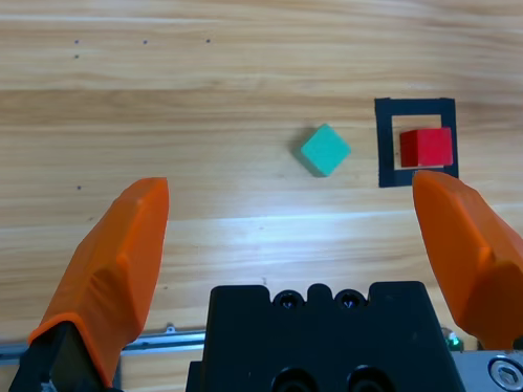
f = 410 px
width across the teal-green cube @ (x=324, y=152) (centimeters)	3.9
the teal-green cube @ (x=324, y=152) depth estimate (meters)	0.421
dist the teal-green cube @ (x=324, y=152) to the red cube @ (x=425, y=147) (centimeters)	11.2
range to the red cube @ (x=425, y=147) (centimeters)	43.9
